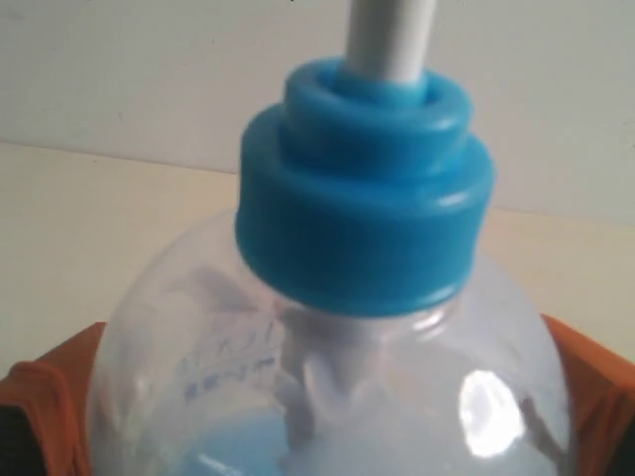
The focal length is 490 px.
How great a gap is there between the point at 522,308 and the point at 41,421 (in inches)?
13.07

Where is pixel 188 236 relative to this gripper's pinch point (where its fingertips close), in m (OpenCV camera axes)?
(-0.100, -0.020, 0.259)

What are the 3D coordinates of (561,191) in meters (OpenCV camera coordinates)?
(0.226, -0.024, 0.454)

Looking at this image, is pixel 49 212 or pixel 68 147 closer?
pixel 49 212

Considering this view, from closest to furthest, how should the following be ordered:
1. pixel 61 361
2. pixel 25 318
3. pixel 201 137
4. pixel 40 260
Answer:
pixel 61 361 → pixel 25 318 → pixel 40 260 → pixel 201 137

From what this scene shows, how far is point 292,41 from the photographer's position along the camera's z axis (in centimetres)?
40.4

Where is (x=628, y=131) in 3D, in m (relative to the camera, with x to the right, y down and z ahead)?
(0.264, -0.073, 0.416)

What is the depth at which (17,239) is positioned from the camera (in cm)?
36.3

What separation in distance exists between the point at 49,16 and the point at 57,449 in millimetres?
423

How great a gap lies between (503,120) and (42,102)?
415 mm

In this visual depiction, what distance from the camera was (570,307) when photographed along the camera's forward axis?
1.181 feet

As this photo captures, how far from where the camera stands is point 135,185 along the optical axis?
443 mm

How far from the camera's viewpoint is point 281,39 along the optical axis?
40.4 centimetres

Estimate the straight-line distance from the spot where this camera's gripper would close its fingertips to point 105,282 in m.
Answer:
0.261

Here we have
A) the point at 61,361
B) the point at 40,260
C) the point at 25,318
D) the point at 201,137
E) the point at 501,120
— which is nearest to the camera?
the point at 61,361

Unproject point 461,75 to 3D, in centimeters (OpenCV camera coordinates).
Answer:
(12.0, -11.7, 40.5)

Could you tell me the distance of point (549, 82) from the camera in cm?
40.0

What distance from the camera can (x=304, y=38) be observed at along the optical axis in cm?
40.1

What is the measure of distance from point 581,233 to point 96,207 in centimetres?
42.4

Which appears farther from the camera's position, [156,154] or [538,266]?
[156,154]

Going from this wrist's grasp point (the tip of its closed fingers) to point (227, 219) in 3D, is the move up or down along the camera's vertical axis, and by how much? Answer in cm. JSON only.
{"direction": "up", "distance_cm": 3.3}

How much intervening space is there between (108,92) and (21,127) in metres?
0.101

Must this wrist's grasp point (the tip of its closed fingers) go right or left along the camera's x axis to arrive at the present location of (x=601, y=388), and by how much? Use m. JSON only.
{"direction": "right", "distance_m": 0.049}

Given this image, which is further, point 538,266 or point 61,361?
point 538,266

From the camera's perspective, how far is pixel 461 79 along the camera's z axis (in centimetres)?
40.6

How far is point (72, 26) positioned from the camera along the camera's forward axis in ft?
1.359

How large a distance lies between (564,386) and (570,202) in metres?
0.408
